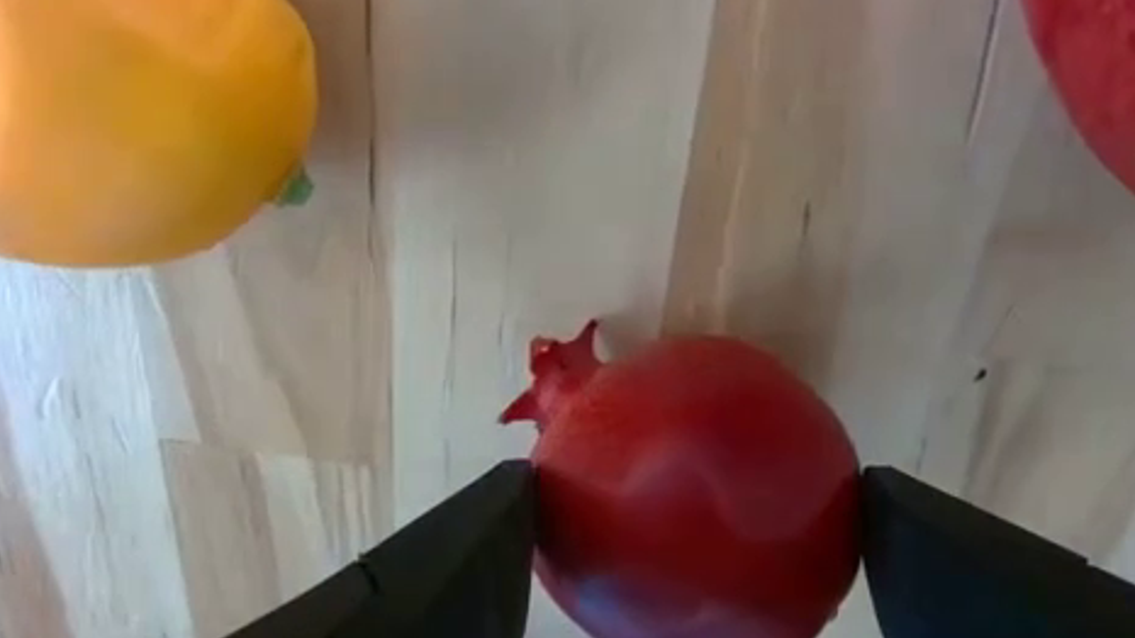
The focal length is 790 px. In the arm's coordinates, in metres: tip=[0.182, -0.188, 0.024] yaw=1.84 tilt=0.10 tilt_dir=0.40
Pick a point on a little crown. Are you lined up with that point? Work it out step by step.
Little crown: pixel (690, 497)
Going straight down, the gripper lands at: (698, 495)
Gap right in the image ≈ -0.003 m
Gap up in the image ≈ 0.009 m
Image right, in the arm's axes = (cos(yaw), sin(yaw)) = (cos(1.84), sin(1.84)) = (-0.266, 0.964)
Image up, in the arm's axes = (-sin(yaw), cos(yaw)) = (-0.964, -0.266)
Move = gap right × image right + gap up × image up = -0.003 × (-0.266, 0.964) + 0.009 × (-0.964, -0.266) = (-0.008, -0.005) m
Goal = tip + move = (0.182, -0.188) + (-0.008, -0.005) = (0.174, -0.193) m
Length of the move = √((-0.008)² + (-0.005)²) = 0.009 m
Lined up (within 0.02 m)? 0.009 < 0.02, so yes
